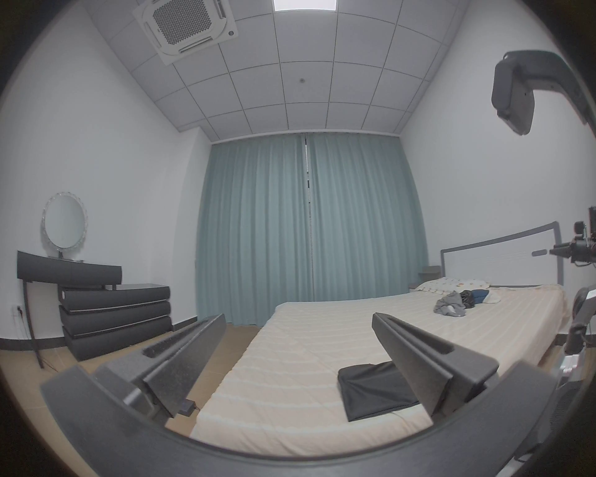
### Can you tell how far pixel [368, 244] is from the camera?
about 1.97 m

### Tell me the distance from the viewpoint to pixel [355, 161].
about 2.21 m

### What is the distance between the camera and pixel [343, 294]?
about 1.87 m

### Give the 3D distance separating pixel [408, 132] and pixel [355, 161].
about 1.10 m

